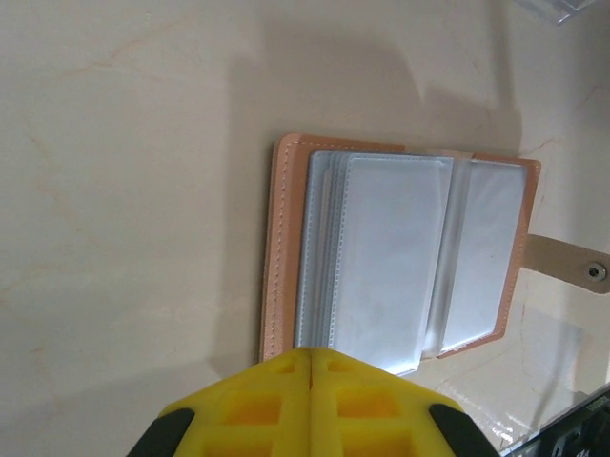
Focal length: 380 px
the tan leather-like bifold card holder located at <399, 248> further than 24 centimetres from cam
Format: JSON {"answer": false}
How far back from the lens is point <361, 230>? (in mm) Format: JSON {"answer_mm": 133}
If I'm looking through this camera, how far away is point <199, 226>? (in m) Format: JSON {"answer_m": 0.115}
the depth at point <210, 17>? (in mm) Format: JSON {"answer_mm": 102}
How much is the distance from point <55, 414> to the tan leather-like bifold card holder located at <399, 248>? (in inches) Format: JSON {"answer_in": 4.8}
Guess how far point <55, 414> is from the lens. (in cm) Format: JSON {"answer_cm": 10.5}
